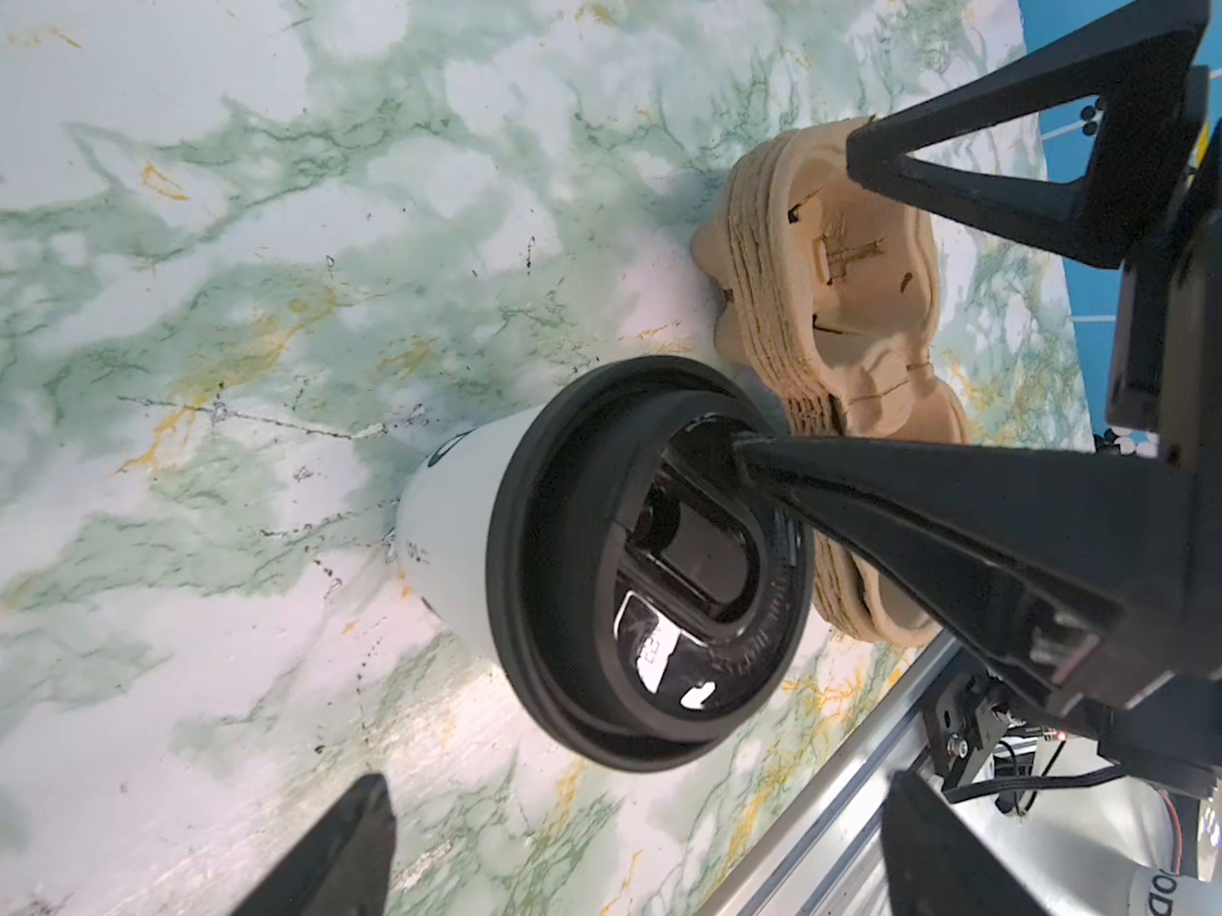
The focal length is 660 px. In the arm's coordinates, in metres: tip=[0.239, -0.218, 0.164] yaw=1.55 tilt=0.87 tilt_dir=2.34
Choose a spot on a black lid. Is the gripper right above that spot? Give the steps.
Black lid: pixel (649, 572)
Going straight down, the gripper lands at: (323, 644)
Gap right in the picture ≈ 0.031 m
Gap up in the picture ≈ 0.027 m
Picture right, in the arm's axes = (cos(yaw), sin(yaw)) = (cos(1.55), sin(1.55)) = (0.021, 1.000)
Picture up, in the arm's axes = (-sin(yaw), cos(yaw)) = (-1.000, 0.021)
Move = gap right × picture right + gap up × picture up = 0.031 × (0.021, 1.000) + 0.027 × (-1.000, 0.021) = (-0.026, 0.032) m
New position = tip + move = (0.239, -0.218) + (-0.026, 0.032) = (0.213, -0.186) m
Distance to move = √((-0.026)² + 0.032²) = 0.041 m
Lined up (within 0.02 m)? 0.041 ≥ 0.02, so no
